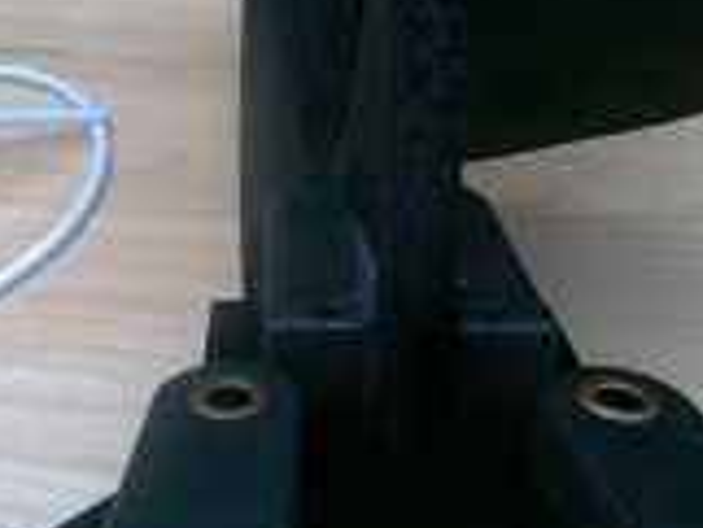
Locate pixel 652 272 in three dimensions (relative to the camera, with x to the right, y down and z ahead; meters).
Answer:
(0.084, 0.002, 0.275)

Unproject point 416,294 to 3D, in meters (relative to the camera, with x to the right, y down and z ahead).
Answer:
(0.005, 0.002, 0.076)

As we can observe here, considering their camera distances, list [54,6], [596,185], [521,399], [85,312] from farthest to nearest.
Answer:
1. [54,6]
2. [596,185]
3. [85,312]
4. [521,399]

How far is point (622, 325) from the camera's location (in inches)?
10.32

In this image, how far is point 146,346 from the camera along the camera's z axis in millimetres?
264

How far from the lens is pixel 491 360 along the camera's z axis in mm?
79

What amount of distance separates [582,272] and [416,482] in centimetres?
20.5

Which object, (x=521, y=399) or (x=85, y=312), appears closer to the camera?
(x=521, y=399)

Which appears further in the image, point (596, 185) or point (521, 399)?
point (596, 185)

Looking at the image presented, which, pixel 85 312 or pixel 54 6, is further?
pixel 54 6

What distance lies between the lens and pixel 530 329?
0.08 metres

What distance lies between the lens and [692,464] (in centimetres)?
6.8

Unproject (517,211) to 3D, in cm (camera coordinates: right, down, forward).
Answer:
(5.0, -1.6, 29.4)

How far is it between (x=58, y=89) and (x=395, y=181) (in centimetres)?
30.3

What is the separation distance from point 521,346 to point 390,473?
0.049ft

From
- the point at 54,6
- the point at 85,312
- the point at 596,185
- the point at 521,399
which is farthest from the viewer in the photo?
the point at 54,6

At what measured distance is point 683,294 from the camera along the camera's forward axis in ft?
0.88

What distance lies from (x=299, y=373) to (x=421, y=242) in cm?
1.5

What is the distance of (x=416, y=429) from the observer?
0.259ft

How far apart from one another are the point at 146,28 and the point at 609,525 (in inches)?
13.91

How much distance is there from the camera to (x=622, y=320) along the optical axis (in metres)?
0.26

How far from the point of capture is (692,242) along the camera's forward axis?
0.924 feet
